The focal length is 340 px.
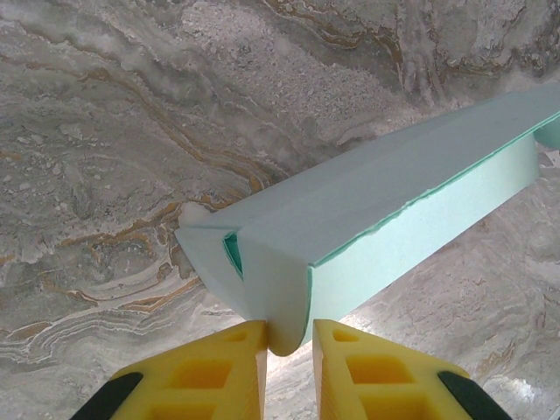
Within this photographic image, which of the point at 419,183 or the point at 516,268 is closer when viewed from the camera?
the point at 419,183

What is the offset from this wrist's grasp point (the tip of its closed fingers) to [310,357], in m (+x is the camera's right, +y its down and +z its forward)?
(0.015, 0.059, 0.126)

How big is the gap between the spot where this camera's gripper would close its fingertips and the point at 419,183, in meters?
0.063

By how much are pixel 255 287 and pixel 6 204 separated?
13.7 centimetres

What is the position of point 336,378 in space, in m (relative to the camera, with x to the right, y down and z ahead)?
(0.009, 0.030, 0.061)

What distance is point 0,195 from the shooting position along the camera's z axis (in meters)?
0.161

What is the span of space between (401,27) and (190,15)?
16.6 cm

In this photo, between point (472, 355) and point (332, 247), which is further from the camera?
point (472, 355)

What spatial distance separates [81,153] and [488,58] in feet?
1.117

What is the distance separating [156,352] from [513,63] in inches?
15.26

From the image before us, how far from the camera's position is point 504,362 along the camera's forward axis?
29.0 cm

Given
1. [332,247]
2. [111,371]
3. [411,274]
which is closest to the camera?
[332,247]

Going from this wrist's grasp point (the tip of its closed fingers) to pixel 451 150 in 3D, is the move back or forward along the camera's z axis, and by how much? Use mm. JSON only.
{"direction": "forward", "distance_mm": 34}

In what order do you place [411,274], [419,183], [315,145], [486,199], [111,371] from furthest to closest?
[411,274] → [315,145] → [111,371] → [486,199] → [419,183]

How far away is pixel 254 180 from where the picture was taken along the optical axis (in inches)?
8.34

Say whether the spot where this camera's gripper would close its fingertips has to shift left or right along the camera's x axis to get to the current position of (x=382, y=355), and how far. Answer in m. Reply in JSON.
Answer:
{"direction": "right", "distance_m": 0.019}

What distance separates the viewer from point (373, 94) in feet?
0.834

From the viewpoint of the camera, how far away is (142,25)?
0.630ft

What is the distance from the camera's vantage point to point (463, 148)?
0.416 ft

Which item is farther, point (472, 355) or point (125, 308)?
point (472, 355)

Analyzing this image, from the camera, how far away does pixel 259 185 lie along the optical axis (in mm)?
213

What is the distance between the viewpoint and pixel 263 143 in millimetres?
217

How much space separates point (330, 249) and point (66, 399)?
6.40 inches

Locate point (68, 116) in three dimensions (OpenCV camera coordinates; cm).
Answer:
(-11.0, -4.8, 17.4)

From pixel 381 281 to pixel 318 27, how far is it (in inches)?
7.83

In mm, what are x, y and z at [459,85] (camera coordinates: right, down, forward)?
(151, -108, 293)

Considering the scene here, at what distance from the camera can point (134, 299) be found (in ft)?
0.591
